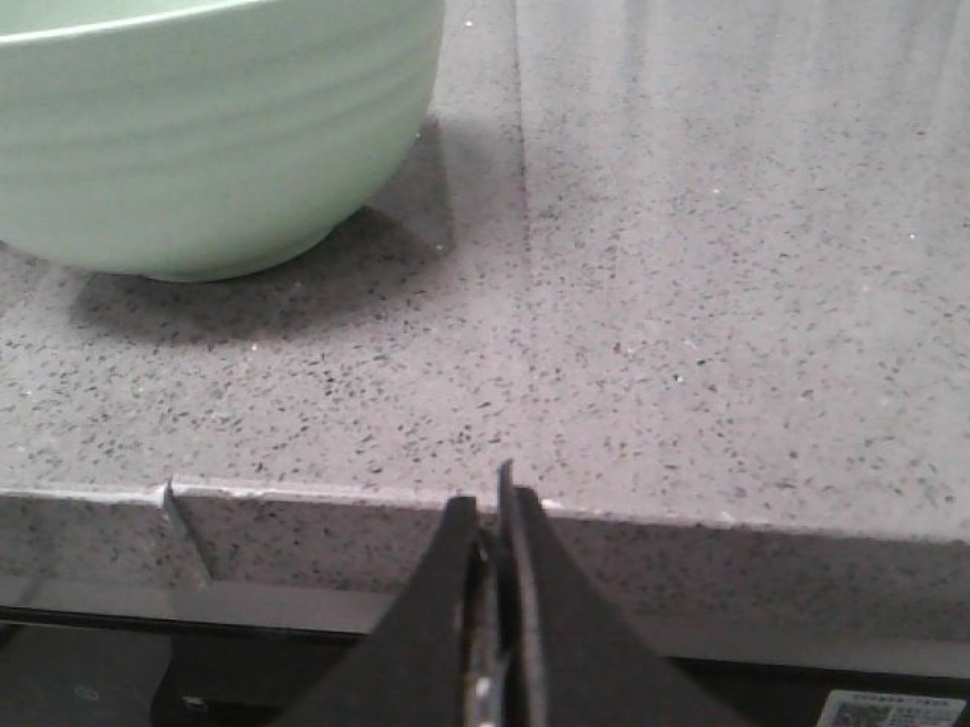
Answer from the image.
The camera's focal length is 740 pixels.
The distance separating the bowl at <187, 140> from the fingertips is 14 centimeters.
